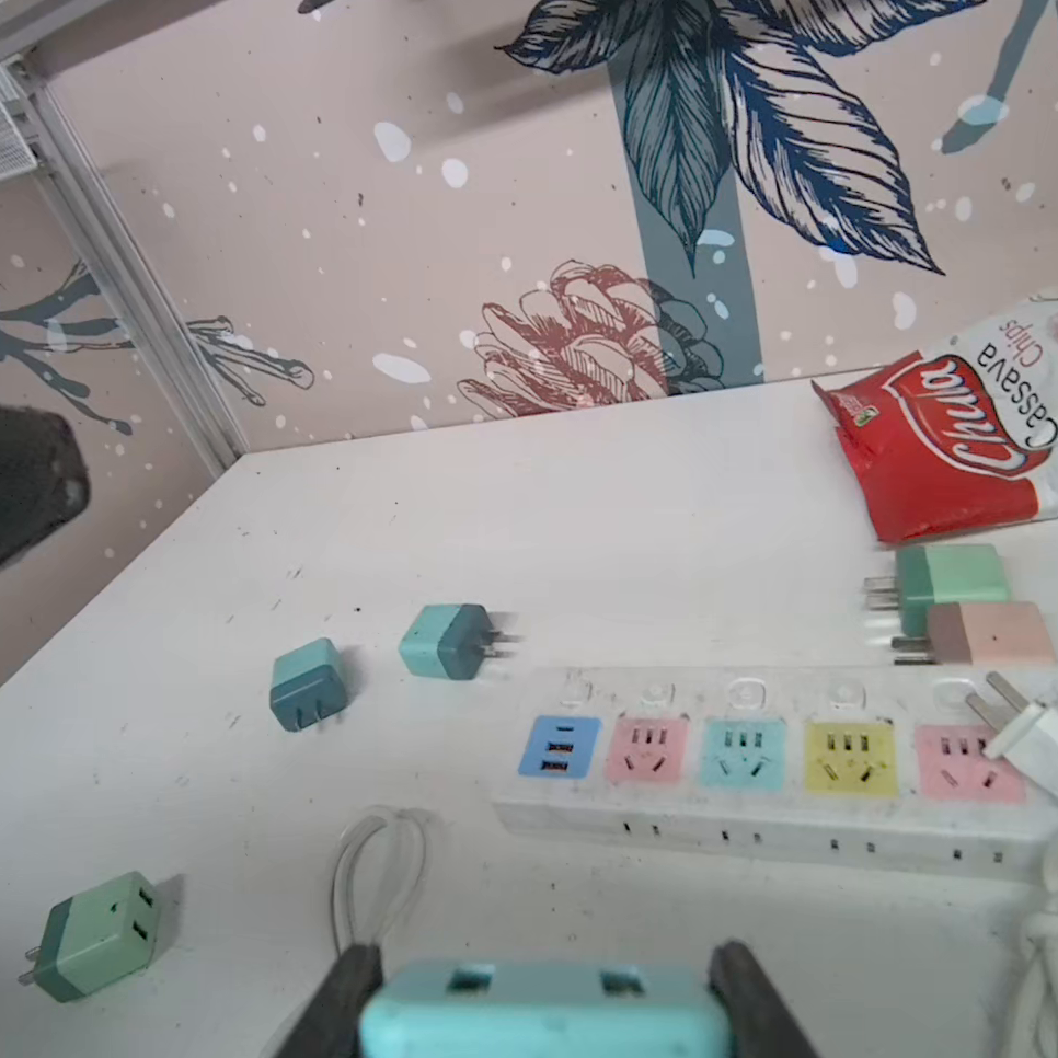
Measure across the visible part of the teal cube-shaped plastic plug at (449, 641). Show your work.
True size ≈ 5.5 cm
Endpoints: (401, 641), (491, 641)
Size in the image = 491 - 401 = 90 px
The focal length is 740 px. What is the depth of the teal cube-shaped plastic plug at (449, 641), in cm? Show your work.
Distance = focal length · true size / size in the image = 740 · 5.5 / 90 = 45.2 cm
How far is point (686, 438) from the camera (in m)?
0.589
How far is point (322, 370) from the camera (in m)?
0.815
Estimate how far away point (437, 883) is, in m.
0.347
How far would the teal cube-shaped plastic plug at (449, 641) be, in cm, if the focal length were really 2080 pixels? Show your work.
Distance = focal length · true size / size in the image = 2080 · 5.5 / 90 = 127.1 cm
